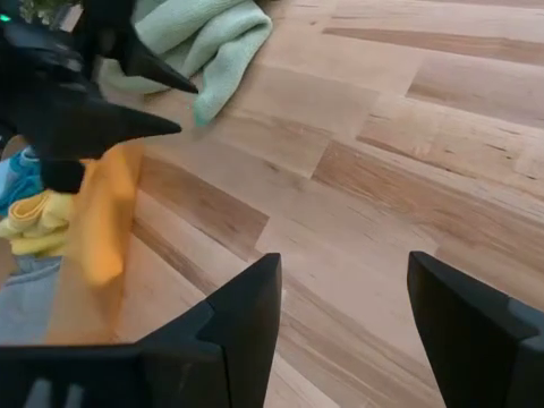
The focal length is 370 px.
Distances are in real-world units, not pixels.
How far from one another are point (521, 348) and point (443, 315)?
26mm

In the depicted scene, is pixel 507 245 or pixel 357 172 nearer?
pixel 507 245

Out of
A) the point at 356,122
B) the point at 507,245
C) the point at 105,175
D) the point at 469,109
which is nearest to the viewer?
the point at 507,245

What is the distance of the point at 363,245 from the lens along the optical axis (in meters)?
0.27

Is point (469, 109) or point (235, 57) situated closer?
point (469, 109)

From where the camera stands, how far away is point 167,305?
1.189 ft

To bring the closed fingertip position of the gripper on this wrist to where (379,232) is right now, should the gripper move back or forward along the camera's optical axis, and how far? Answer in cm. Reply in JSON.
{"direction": "forward", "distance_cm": 15.8}

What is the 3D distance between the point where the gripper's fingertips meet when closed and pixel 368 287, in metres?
0.16

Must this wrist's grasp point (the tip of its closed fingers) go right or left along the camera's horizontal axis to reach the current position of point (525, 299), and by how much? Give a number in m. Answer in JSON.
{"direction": "right", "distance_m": 0.127}

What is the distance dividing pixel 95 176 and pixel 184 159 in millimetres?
104

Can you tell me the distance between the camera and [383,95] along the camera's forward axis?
29.9 cm

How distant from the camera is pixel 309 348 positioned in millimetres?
267

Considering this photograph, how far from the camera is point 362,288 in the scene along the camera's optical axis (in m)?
0.26

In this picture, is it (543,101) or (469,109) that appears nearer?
(543,101)

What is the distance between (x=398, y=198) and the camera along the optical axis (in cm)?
26.5

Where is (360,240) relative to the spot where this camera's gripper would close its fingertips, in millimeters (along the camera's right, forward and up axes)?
(45, 164, -9)

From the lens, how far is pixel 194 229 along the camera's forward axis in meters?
0.38

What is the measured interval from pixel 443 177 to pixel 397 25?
152 mm

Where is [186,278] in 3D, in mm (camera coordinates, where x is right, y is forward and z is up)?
(-80, 359, -71)

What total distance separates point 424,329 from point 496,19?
27.9 centimetres

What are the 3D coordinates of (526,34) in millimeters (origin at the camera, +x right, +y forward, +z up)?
(185, 247, 124)

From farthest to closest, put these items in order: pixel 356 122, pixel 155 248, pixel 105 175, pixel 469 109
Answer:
pixel 105 175
pixel 155 248
pixel 356 122
pixel 469 109

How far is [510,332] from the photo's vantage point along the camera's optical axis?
0.06m

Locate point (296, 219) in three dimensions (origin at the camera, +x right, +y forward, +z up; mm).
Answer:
(21, 310, -13)

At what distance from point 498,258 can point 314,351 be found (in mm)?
141

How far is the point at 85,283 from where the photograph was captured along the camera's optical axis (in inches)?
15.56

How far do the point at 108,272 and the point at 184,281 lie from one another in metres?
0.10
